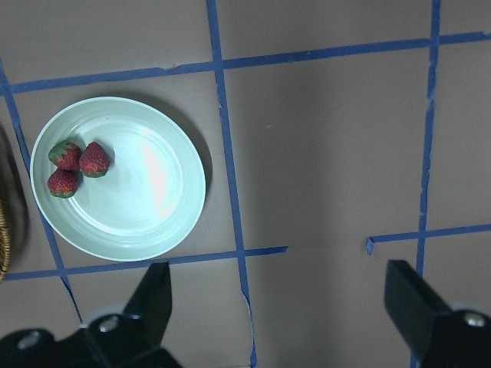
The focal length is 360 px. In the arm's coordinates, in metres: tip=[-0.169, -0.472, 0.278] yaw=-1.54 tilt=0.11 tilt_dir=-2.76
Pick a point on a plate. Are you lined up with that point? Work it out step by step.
Plate: pixel (132, 214)
Spot straight below the gripper: (257, 143)
Error right in the picture ~ -0.157 m
Error up in the picture ~ -0.083 m
Picture right, in the arm's axes = (cos(yaw), sin(yaw)) = (cos(-1.54), sin(-1.54)) = (0.031, -1.000)
Picture up, in the arm's axes = (-sin(yaw), cos(yaw)) = (1.000, 0.031)
Move = error right * picture right + error up * picture up = -0.157 * (0.031, -1.000) + (-0.083) * (1.000, 0.031) = (-0.088, 0.154) m
Target = tip + move = (-0.169, -0.472) + (-0.088, 0.154) = (-0.257, -0.318) m
Distance to move = sqrt((-0.088)**2 + 0.154**2) = 0.177 m
Lined up (within 0.02 m)? 0.177 >= 0.02, so no
